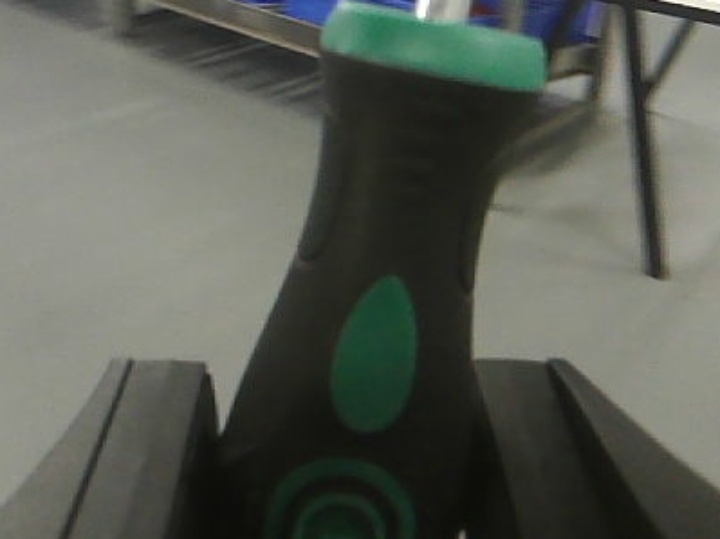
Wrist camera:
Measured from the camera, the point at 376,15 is 0.099 meters away.
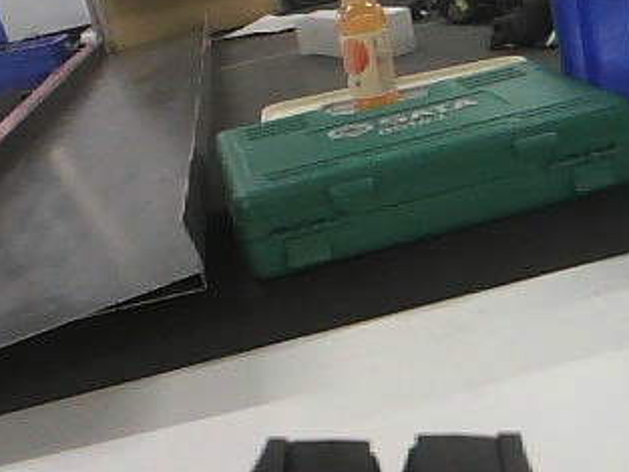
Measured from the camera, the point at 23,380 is 0.774 meters away.
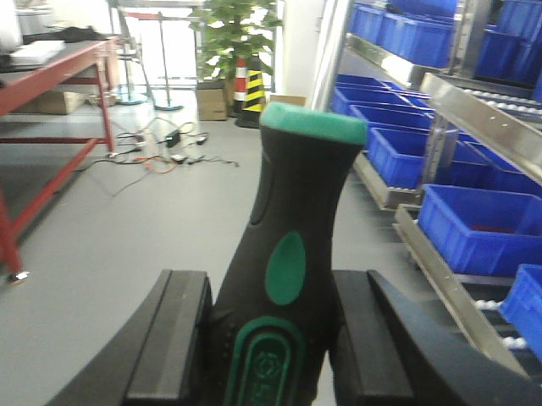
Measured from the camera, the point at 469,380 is 0.068 meters away.
